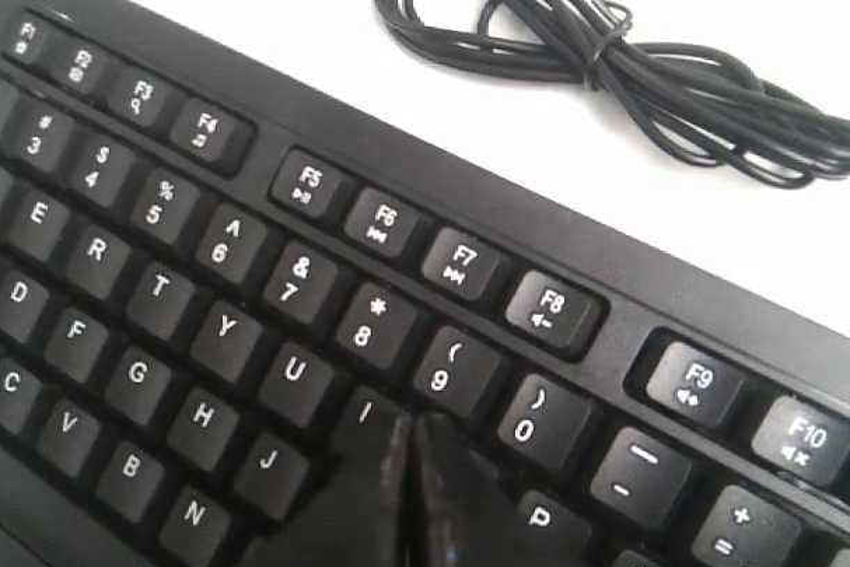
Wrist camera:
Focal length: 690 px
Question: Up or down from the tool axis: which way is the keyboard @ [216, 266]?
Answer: up

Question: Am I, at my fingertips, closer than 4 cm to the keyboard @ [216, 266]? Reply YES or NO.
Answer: NO

